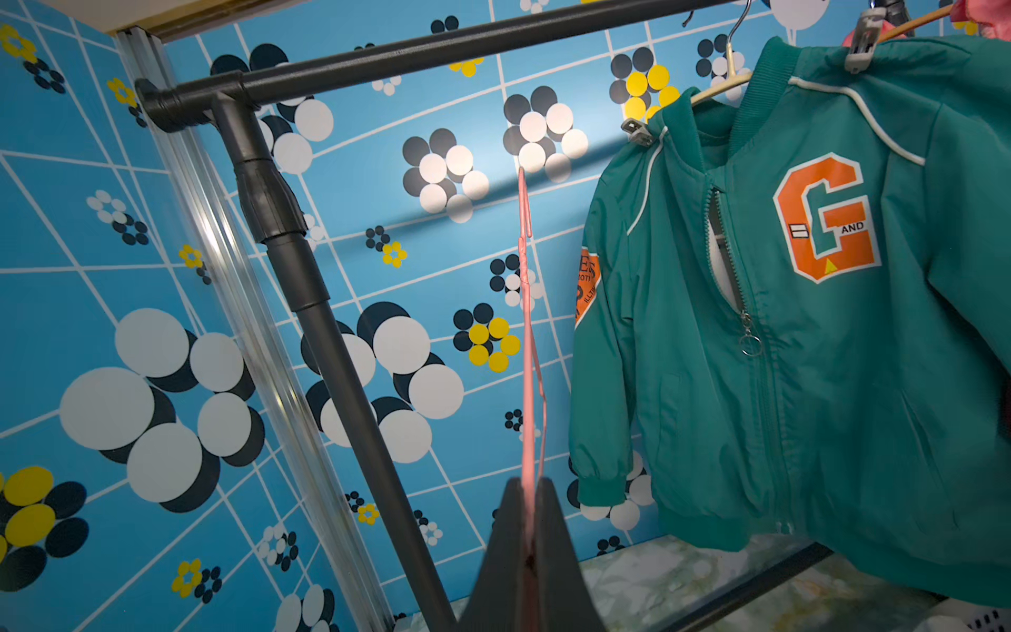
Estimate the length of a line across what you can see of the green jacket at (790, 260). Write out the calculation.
Physical span ≈ 46.1 cm
Edge pixels: (790, 47), (790, 532)
Span in pixels = 532 - 47 = 485 px
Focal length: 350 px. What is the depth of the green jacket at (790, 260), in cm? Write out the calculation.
Depth = focal length * physical span / span in pixels = 350 * 46.1 / 485 = 33.3 cm
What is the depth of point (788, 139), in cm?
30.3
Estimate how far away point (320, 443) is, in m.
0.619
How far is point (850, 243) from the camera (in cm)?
29.5
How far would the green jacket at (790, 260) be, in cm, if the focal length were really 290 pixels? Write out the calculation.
Depth = focal length * physical span / span in pixels = 290 * 46.1 / 485 = 27.6 cm
